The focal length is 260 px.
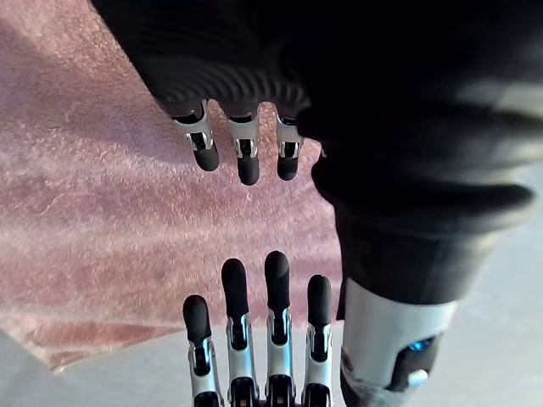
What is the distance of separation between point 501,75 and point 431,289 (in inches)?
1.65

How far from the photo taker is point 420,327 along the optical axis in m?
0.061

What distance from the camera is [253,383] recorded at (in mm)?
150

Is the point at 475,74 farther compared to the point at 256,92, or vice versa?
the point at 256,92

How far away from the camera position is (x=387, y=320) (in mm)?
63

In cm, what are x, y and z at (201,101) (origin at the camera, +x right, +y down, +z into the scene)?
(-2.7, -4.0, 8.9)

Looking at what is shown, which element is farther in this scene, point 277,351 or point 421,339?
point 277,351

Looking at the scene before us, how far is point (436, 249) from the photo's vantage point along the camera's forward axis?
0.052m

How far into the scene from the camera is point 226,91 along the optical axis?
0.069 m

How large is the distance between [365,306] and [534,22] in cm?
6.2

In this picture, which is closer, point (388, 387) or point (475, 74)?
point (475, 74)

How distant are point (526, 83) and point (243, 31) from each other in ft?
0.160

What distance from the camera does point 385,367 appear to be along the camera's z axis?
0.228 feet

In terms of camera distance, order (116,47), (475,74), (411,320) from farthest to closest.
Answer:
(116,47) > (411,320) > (475,74)

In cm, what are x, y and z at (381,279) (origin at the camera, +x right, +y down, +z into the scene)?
(2.5, 1.6, 6.1)

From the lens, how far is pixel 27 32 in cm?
12.3

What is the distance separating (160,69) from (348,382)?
0.109m

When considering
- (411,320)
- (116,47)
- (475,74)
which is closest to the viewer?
(475,74)

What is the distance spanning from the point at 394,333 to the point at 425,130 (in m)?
0.050

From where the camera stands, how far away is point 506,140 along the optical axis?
1.63 inches

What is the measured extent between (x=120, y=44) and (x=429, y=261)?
85mm

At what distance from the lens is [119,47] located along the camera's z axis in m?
0.132

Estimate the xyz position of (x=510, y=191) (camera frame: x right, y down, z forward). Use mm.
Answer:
(43, -4, 47)
